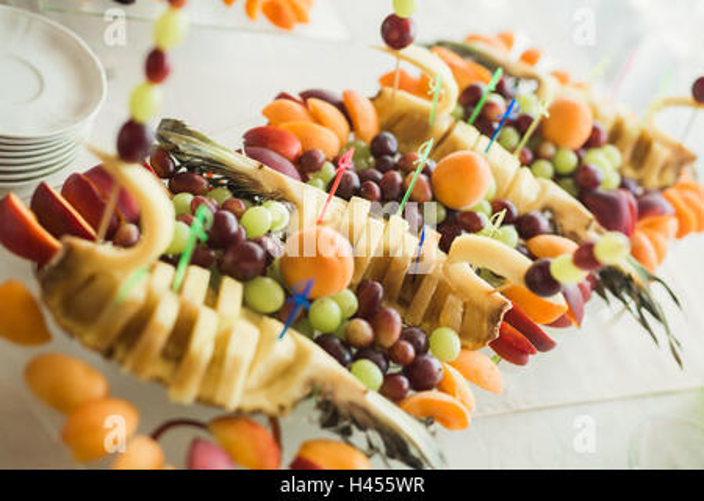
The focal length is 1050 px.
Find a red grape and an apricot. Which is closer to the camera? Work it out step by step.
Red grape: pixel (243, 262), depth ≈ 59.2 cm
Apricot: pixel (64, 381), depth ≈ 53.7 cm
Depths: 53.7 < 59.2
Closer to the camera: apricot
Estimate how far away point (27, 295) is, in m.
0.554
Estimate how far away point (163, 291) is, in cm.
55.1
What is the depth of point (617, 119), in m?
0.867
